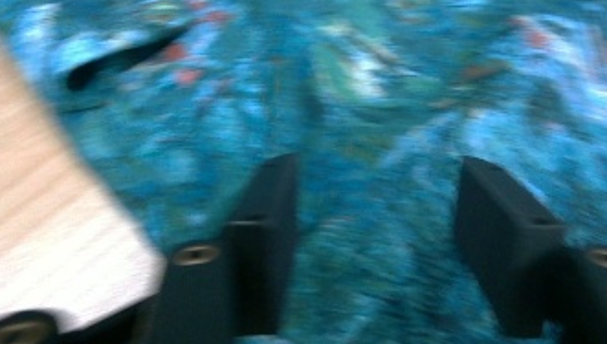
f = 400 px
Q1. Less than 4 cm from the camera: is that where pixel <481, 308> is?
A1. No

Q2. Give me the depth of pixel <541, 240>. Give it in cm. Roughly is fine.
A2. 7 cm

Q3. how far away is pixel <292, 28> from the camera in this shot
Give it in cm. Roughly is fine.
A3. 13 cm

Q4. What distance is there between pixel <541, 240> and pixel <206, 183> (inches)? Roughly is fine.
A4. 3 in

